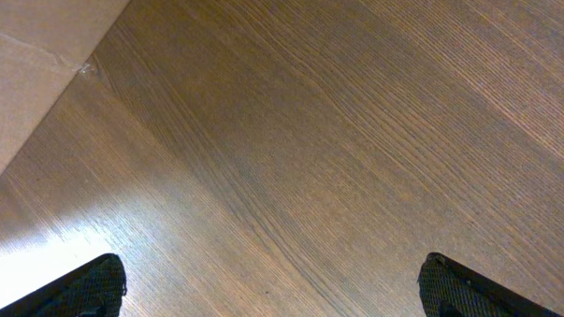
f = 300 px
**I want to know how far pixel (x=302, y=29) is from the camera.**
34.8 cm.

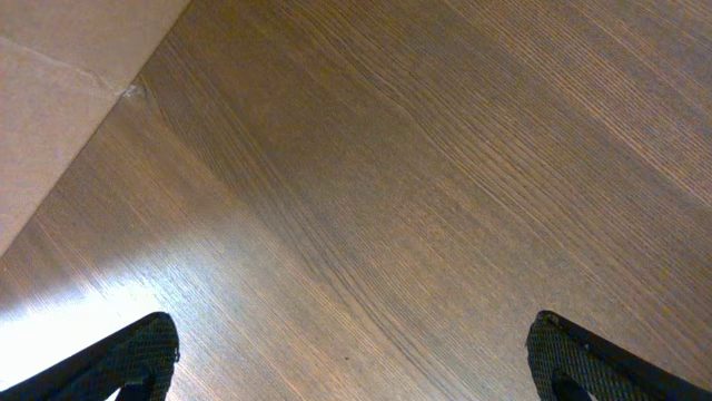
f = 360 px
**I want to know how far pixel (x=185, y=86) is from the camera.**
39.3 cm.

